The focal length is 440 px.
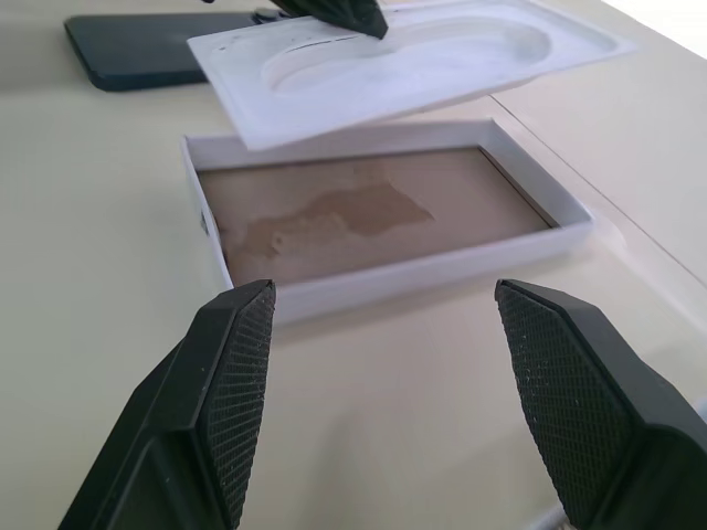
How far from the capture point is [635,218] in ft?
0.86

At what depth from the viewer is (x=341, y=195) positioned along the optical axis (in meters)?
0.22

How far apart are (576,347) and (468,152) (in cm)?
22.1

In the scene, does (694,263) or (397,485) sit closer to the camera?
(397,485)

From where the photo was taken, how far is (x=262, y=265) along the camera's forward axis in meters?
0.18

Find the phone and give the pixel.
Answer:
(155, 51)

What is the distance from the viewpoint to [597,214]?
257 mm

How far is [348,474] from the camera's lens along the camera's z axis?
0.412 feet

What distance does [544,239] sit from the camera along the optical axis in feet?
0.67

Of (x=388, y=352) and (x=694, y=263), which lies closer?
(x=388, y=352)

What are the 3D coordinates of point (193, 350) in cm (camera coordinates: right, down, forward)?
(-2.4, 1.3, 6.7)

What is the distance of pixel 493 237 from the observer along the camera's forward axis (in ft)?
0.72

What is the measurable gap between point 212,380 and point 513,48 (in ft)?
0.64

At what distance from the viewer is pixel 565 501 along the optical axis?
0.231 ft

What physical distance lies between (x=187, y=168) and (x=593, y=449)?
0.18m

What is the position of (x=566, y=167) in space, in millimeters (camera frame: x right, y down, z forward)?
(146, -65, 289)

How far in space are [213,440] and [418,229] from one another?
6.56 inches

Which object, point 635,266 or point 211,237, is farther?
point 635,266
